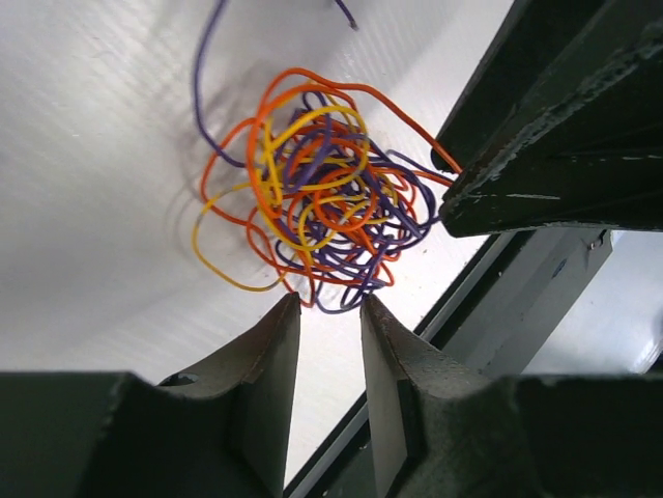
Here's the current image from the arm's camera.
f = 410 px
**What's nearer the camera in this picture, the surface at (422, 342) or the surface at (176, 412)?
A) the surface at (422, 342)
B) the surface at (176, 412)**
B) the surface at (176, 412)

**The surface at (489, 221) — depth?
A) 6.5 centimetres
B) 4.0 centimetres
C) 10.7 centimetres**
C) 10.7 centimetres

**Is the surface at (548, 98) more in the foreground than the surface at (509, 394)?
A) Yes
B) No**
B) No

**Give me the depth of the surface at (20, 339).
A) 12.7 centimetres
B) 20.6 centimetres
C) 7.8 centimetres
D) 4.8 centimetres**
A) 12.7 centimetres

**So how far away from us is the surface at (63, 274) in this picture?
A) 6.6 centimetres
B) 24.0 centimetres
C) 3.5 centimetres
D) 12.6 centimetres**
D) 12.6 centimetres

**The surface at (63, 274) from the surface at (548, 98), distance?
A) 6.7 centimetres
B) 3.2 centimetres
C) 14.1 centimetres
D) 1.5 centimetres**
C) 14.1 centimetres

